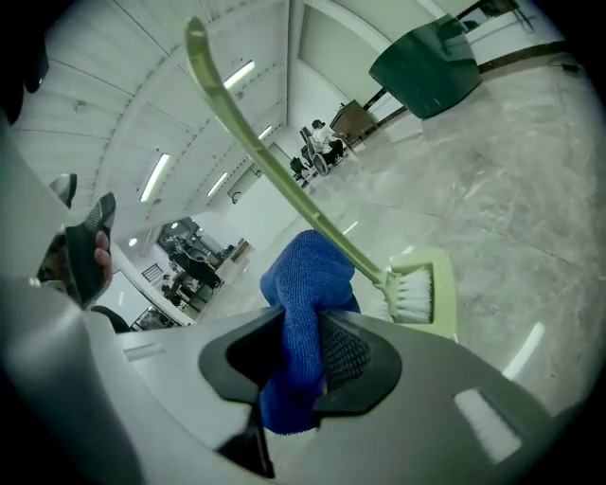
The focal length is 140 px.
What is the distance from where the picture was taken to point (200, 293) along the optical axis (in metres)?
2.840

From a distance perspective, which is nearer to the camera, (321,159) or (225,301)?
(225,301)

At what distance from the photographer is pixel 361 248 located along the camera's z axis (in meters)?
0.374

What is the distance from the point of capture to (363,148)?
164.2cm

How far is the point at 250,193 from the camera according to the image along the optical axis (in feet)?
4.475

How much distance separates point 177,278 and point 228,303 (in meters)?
2.816

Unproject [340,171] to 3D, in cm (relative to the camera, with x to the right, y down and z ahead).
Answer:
(41.7, -75.1, 154.4)

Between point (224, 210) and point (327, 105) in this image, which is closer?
point (327, 105)

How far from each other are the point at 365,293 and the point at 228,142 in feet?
16.838

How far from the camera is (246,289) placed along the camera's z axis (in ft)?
3.250

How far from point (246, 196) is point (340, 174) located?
3.220 ft

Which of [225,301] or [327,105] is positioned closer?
[225,301]

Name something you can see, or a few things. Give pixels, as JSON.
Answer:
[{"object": "cloth", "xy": [304, 284]}]

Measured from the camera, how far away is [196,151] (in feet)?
9.210

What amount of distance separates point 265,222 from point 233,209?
362 millimetres

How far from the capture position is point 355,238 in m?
0.431

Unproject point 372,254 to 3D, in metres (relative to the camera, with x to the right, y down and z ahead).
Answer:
(0.165, 0.041, 0.325)

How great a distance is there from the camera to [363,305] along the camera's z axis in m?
0.249
